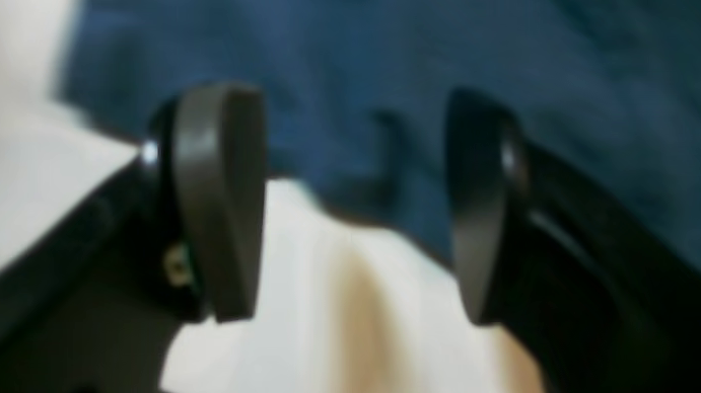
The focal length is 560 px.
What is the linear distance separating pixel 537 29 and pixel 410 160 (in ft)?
0.183

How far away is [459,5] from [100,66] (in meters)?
0.114

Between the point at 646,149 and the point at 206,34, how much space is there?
14.0 cm

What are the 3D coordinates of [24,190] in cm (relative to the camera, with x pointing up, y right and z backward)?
(0.2, -10.8, -18.6)

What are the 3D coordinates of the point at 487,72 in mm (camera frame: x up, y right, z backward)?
(38, 42, -169)

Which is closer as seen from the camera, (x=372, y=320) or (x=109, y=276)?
(x=109, y=276)

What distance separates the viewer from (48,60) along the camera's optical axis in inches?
6.98

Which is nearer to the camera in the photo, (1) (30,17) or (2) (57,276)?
(2) (57,276)

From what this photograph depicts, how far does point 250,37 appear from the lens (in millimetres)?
171

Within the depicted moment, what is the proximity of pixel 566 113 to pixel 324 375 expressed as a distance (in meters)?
0.117

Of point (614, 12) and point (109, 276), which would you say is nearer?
point (109, 276)

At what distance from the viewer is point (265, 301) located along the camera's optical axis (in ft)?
0.620

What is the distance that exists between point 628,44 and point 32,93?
0.619 ft

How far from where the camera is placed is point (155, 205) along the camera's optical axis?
0.265 feet

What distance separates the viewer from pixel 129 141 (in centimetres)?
18.1

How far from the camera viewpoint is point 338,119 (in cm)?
17.2

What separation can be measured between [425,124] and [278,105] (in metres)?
0.046

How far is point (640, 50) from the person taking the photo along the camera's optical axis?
16.7 centimetres

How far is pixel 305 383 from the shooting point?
19.3cm

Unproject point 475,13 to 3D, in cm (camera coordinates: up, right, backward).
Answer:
(5.6, 3.8, -16.7)

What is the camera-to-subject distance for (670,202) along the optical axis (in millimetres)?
170
